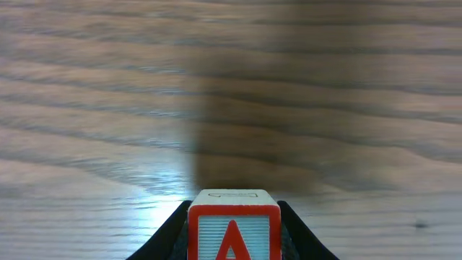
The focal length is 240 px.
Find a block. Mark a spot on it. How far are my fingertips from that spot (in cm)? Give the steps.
Where the fingertips would meet: pixel (230, 213), depth ≈ 9.5 cm
Block: pixel (233, 215), depth ≈ 7.8 cm
Ahead = object depth - fingertip depth = 7.8 - 9.5 = -1.7 cm
Right of the fingertips ≈ 0.1 cm
Down from the fingertips ≈ -0.5 cm
Straight-line distance = sqrt(ahead^2 + right^2 + down^2) = sqrt((-1.7)^2 + 0.1^2 + (-0.5)^2) = 1.8 cm
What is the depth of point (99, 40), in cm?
10.5
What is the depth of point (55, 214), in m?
0.114
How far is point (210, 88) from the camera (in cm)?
10.6
